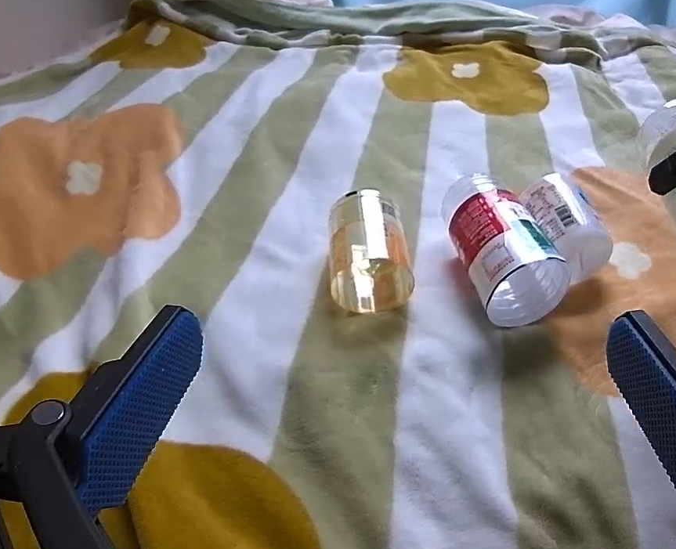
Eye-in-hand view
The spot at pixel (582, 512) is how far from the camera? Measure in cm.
22.1 cm.
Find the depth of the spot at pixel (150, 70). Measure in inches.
25.2 in.
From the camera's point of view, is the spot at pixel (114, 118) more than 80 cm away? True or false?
False.
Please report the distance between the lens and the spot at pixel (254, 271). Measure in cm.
39.2 cm.
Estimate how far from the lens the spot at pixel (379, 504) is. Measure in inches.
9.6 in.
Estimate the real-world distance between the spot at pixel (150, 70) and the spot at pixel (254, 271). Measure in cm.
44.1 cm.
